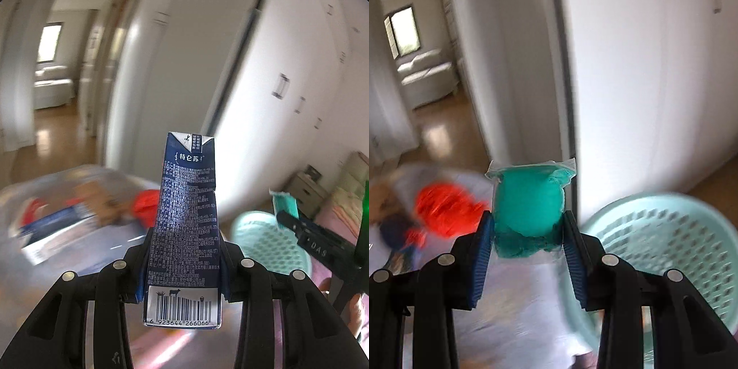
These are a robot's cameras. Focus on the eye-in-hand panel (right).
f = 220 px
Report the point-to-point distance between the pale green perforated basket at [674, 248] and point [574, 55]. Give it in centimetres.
42.3 cm.

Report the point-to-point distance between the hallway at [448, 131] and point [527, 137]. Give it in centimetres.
163.1 cm.

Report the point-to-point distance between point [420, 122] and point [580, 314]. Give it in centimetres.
311.0 cm.

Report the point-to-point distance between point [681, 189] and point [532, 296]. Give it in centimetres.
114.9 cm.

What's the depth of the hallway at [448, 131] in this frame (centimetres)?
221.7 cm.

